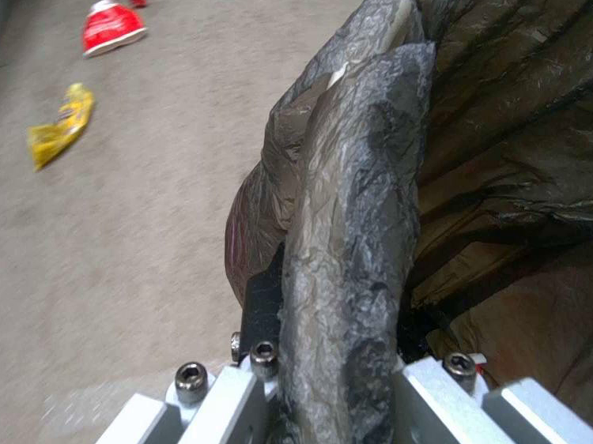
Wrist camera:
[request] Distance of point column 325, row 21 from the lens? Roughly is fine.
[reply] 102 centimeters
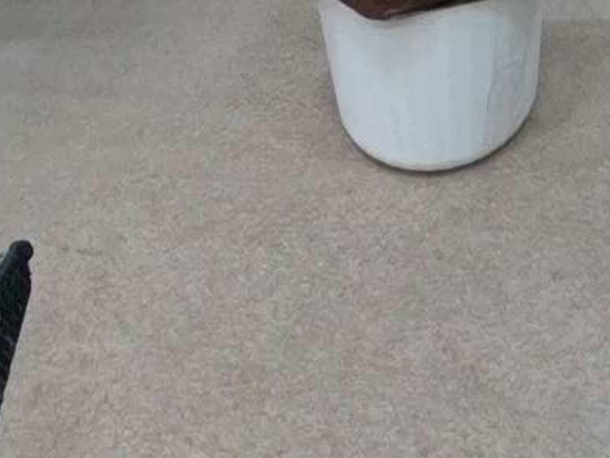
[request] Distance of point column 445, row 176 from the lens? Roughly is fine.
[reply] 73 centimeters
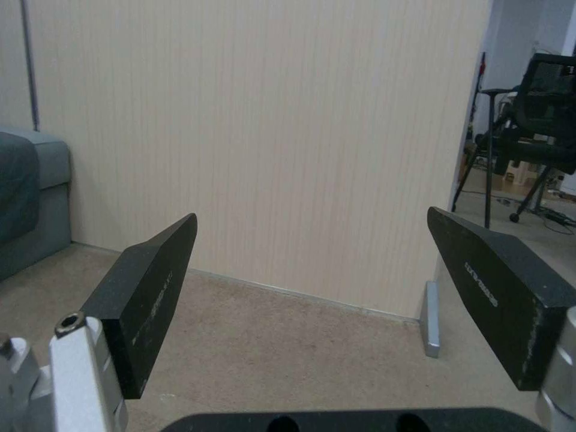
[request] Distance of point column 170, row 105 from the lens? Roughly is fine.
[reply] 83 centimeters
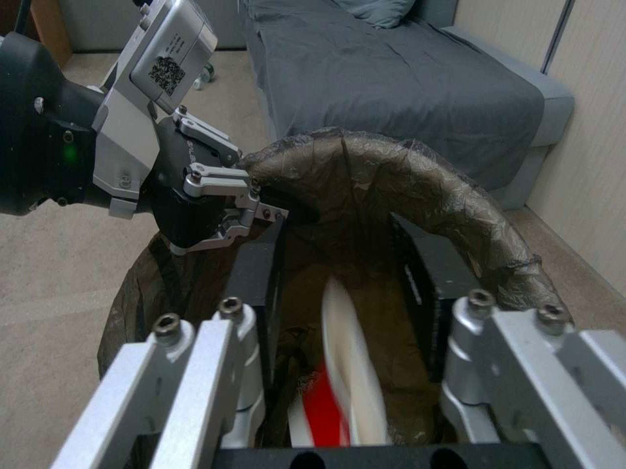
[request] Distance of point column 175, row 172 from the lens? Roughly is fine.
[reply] 24 centimeters
